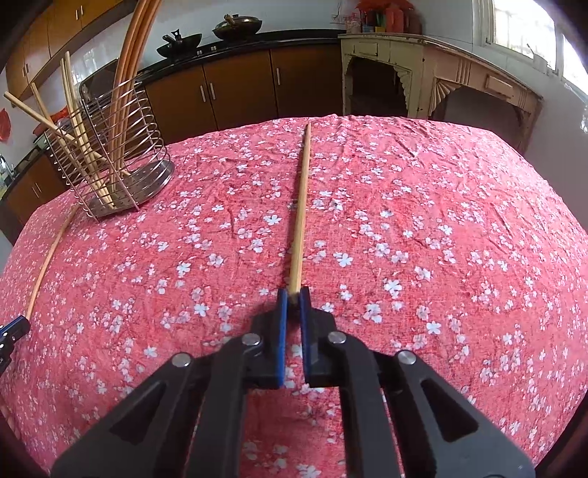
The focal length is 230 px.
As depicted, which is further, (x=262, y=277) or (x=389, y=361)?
(x=262, y=277)

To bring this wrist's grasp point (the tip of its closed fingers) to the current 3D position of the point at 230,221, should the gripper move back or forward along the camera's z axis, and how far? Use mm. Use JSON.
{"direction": "forward", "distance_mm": 47}

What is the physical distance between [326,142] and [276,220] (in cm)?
14.0

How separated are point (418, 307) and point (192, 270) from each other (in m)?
0.150

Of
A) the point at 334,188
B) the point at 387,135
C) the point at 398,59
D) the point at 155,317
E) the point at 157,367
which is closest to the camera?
the point at 157,367

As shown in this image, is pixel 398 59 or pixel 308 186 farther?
pixel 398 59

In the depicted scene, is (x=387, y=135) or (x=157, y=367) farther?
(x=387, y=135)

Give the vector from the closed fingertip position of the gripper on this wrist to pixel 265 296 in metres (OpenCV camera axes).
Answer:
(-0.017, -0.003, 0.001)

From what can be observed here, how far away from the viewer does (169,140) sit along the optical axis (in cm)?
116.1

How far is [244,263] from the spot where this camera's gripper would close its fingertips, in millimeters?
43

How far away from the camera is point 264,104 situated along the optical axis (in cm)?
112.4

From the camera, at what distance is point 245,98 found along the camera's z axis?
42.38 inches

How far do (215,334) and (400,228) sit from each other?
145mm

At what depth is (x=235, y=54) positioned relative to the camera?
860 millimetres

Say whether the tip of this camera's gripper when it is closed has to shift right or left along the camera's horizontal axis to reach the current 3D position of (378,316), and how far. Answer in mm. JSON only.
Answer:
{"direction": "right", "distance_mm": 47}

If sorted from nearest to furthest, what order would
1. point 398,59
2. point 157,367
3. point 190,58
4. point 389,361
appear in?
point 389,361, point 157,367, point 398,59, point 190,58

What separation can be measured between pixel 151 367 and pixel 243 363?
89 mm

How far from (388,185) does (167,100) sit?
4.394 ft

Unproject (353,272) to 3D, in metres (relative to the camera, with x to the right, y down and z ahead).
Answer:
(0.037, 0.020, 0.136)

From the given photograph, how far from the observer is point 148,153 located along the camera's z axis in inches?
11.65

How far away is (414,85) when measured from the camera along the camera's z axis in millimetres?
465

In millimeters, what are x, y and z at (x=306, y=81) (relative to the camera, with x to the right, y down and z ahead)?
(74, -892, 1045)

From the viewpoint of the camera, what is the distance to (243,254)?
0.151 m

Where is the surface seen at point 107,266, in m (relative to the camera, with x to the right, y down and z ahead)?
(-0.169, 0.024, 0.153)

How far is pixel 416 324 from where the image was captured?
10.9cm

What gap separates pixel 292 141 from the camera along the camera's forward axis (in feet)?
0.841

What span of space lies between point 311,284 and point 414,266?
7.0 centimetres
